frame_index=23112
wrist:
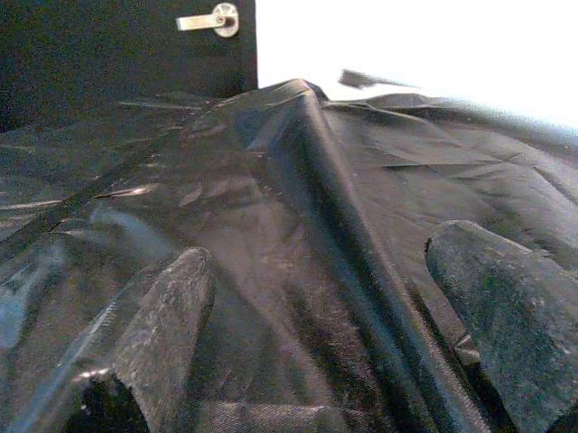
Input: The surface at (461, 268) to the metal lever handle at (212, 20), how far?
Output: Around 76.8 centimetres, point to point.
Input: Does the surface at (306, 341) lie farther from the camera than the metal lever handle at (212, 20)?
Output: no
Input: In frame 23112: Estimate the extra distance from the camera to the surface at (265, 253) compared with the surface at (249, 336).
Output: Around 3.8 centimetres deeper.
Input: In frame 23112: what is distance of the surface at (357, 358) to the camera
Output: I'd estimate 11.2 centimetres.
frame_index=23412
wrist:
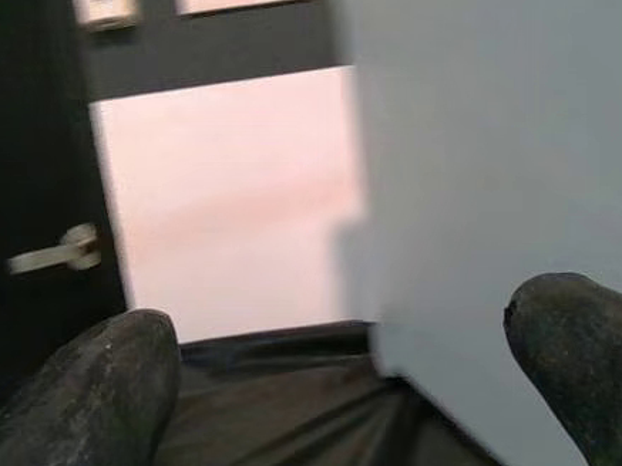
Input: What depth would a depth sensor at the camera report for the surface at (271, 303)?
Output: 74.4 centimetres.
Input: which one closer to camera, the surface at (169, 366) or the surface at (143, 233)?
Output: That's the surface at (169, 366).
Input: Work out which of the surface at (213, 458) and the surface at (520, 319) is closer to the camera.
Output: The closer one is the surface at (520, 319).
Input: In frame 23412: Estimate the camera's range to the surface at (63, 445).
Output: Roughly 6.2 centimetres.
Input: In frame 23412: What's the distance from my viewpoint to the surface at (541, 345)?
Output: Somewhere near 9.0 centimetres.
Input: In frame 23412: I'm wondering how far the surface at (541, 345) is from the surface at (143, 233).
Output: They're about 69.5 centimetres apart.
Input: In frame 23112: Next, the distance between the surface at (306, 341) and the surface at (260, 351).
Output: Straight line: 1.5 centimetres.
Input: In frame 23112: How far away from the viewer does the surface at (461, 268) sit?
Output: Around 8.7 centimetres.
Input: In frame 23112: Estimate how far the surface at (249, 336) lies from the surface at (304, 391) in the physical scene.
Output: roughly 2.6 centimetres
